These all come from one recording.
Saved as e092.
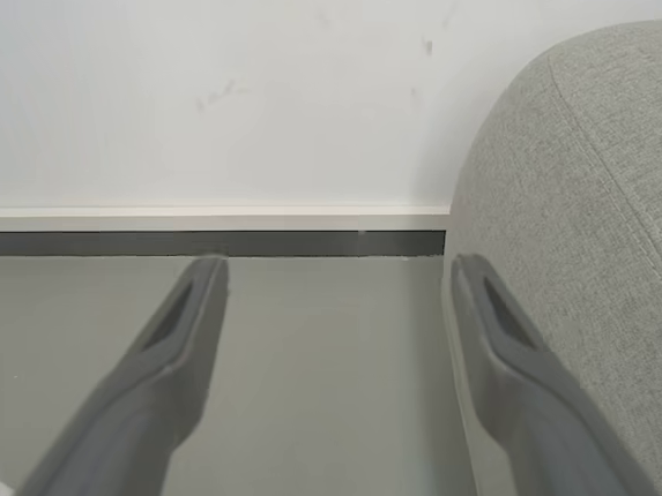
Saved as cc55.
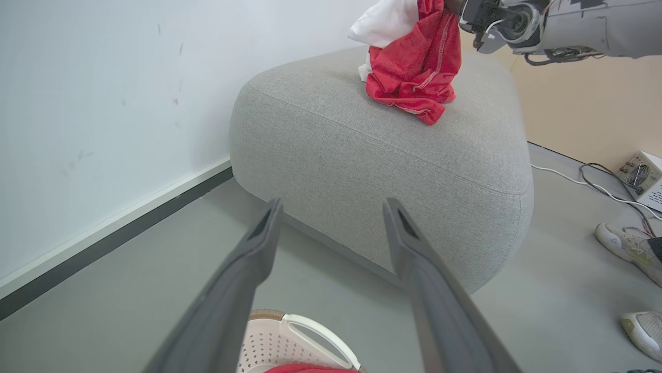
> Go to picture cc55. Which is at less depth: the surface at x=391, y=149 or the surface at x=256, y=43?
surface at x=391, y=149
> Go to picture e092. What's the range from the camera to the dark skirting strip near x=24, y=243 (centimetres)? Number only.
64.5
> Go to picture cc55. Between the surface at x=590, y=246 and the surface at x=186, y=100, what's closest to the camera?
surface at x=186, y=100
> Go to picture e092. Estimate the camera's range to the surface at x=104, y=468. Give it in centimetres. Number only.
6.7
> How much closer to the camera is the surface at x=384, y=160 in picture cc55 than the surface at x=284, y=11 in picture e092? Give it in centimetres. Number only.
8.6
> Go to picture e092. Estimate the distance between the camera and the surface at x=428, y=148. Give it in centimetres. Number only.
53.2
